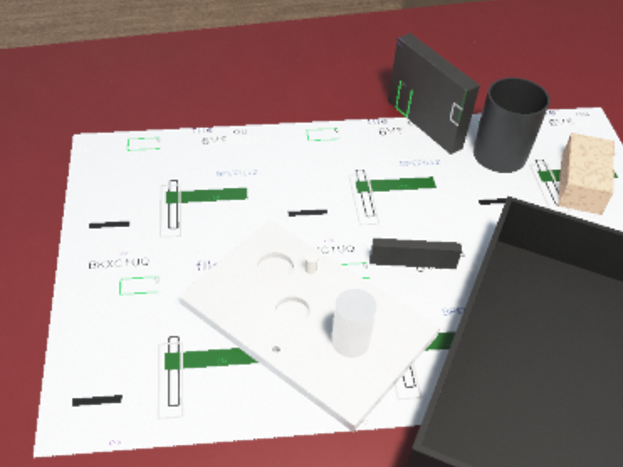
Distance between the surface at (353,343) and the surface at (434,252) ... 11.5 cm
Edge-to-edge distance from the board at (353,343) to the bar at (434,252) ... 2.2 cm
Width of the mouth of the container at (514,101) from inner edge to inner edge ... 4.8 cm
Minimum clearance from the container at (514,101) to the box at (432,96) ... 0.8 cm
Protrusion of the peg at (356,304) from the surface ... 4.4 cm
